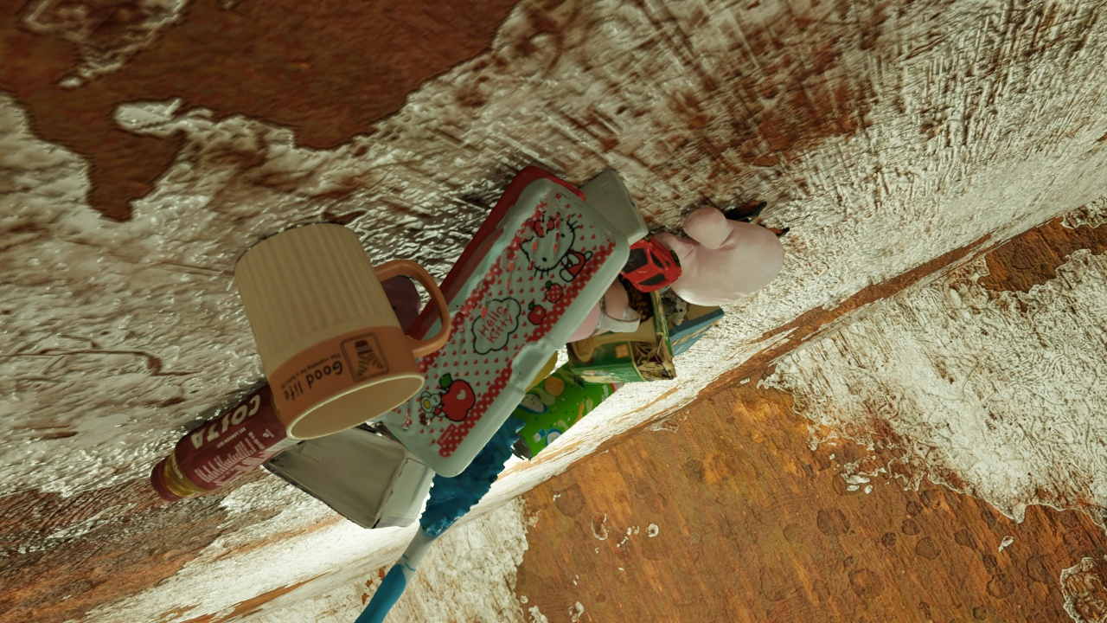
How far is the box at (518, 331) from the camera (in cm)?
53.5
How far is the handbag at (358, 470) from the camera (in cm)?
81.1
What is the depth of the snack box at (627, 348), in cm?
84.8
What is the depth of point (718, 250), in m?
0.774
